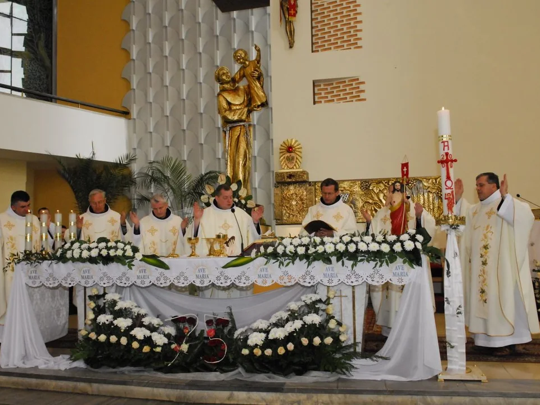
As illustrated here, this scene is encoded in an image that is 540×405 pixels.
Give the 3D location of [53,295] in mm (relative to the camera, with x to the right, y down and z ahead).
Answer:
(-2416, 1037, 6387)

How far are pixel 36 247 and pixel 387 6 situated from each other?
664 centimetres

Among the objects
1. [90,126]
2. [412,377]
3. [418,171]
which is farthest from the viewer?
[90,126]

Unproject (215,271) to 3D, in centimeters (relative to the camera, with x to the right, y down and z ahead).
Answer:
(-48, 61, 506)

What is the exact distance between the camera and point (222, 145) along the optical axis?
12.3 metres

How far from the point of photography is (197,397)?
4.50m

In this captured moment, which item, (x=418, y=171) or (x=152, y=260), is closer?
(x=152, y=260)

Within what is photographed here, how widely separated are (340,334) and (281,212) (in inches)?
191

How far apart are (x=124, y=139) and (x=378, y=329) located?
8.15 metres

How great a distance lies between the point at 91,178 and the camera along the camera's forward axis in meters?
11.4

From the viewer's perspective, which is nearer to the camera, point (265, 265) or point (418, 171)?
point (265, 265)

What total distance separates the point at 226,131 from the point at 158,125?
15.4 ft

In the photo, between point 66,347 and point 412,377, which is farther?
point 66,347

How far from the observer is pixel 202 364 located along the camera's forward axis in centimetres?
499

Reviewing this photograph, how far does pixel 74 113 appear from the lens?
1195cm

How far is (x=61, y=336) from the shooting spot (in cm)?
671

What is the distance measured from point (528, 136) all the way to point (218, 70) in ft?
15.9

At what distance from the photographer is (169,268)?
5.14 meters

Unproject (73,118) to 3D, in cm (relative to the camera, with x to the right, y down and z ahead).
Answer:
(-408, -175, 1193)

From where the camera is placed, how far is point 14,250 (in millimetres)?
7374

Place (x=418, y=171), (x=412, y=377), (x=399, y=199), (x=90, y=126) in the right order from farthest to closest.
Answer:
(x=90, y=126) > (x=418, y=171) > (x=399, y=199) > (x=412, y=377)

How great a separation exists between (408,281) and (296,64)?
20.0 ft

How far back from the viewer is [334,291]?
505 cm
